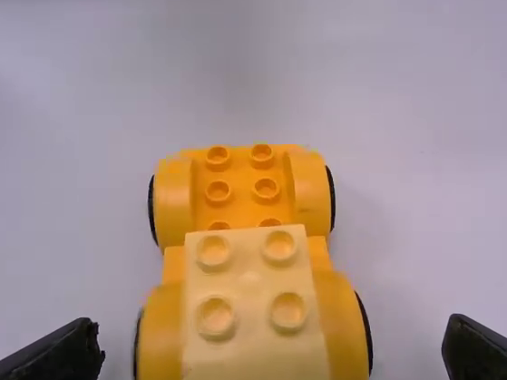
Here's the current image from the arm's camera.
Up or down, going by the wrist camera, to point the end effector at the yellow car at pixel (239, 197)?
Up
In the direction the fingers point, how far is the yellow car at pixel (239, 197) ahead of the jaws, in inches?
1.7 inches
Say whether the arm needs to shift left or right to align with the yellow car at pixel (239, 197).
Left
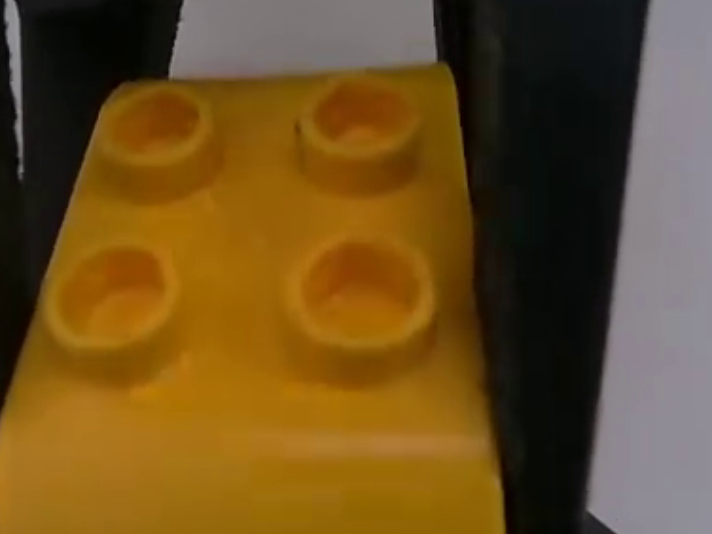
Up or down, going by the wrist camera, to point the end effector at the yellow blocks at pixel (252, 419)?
Up
